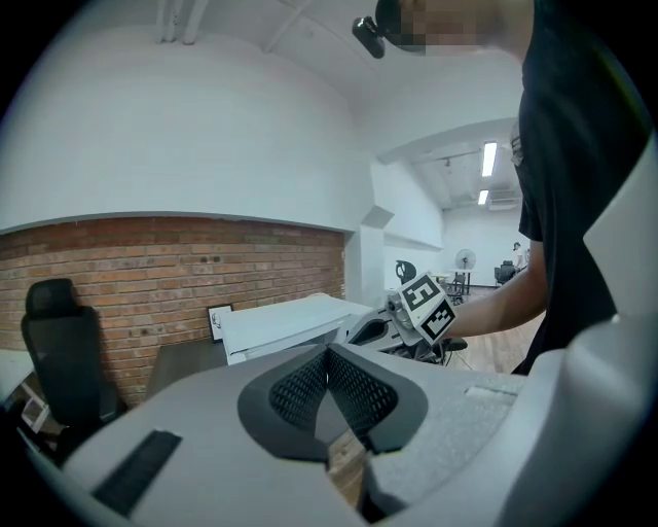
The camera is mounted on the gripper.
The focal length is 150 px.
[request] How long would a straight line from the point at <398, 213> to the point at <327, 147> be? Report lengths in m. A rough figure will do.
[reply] 1.6
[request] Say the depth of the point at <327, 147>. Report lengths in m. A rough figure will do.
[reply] 1.1
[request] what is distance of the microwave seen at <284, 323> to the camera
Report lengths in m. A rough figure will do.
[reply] 0.4
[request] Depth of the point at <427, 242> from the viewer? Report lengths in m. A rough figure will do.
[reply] 3.3
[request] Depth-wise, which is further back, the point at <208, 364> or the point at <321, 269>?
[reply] point at <321, 269>
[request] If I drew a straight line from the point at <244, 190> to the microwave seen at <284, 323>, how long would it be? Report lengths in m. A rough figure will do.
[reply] 0.7
